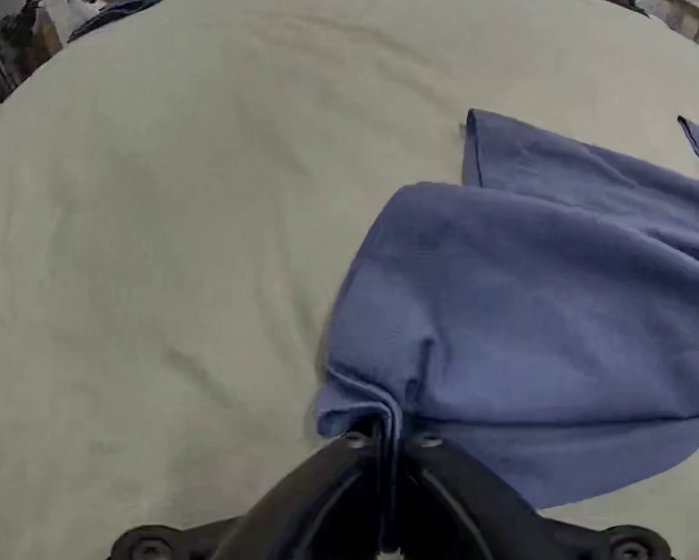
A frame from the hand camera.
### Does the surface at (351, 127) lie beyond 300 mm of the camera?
No

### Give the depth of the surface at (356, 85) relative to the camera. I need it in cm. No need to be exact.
21 cm

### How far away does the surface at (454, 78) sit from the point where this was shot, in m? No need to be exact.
0.22 m

